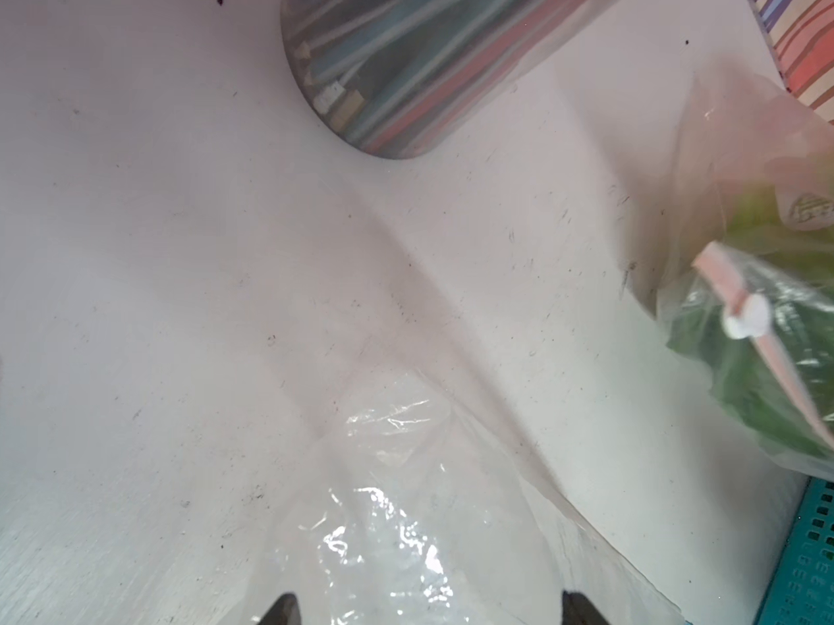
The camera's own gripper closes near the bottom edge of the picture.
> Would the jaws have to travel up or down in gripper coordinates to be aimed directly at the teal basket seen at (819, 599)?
down
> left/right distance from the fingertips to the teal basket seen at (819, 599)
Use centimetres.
29.6 centimetres to the right
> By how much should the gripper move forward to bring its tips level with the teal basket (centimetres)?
16.3 centimetres
